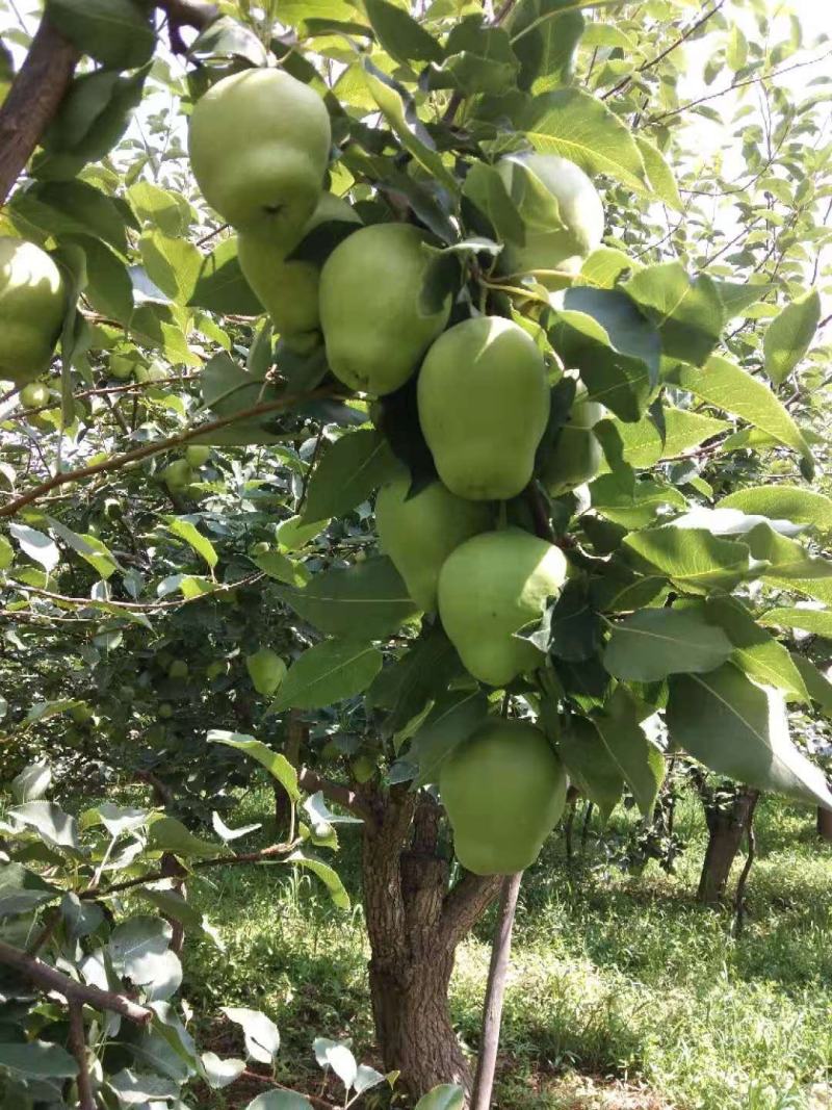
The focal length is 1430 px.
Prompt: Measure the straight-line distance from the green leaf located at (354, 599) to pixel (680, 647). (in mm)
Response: I'd say 202 millimetres.

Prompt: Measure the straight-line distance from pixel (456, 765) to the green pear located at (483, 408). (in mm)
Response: I'd say 213 millimetres.

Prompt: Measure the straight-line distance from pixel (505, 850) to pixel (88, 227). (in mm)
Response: I'd say 444 millimetres.

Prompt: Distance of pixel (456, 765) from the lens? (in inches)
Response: Somewhere near 33.5 inches.

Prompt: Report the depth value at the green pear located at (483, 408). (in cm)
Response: Estimated at 80.0 centimetres.

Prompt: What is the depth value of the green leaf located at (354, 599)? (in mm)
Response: Estimated at 876 millimetres.

